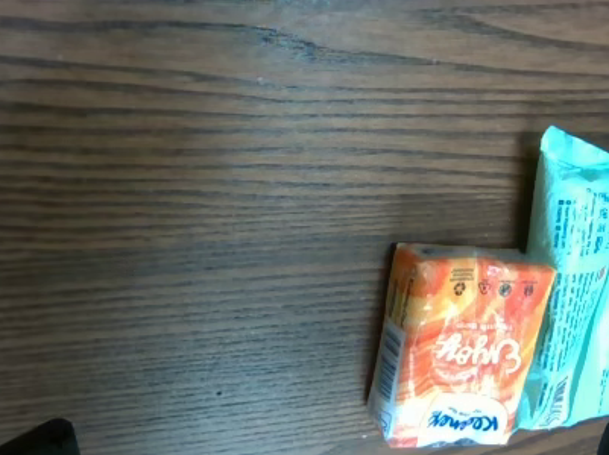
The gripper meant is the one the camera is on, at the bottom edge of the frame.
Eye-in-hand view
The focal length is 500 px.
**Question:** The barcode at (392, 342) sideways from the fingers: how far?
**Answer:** 2 cm right.

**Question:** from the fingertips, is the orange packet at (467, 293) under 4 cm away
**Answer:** No.

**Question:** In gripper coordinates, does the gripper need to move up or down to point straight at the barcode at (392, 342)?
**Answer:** Down.

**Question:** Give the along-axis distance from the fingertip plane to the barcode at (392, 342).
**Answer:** 8 cm.

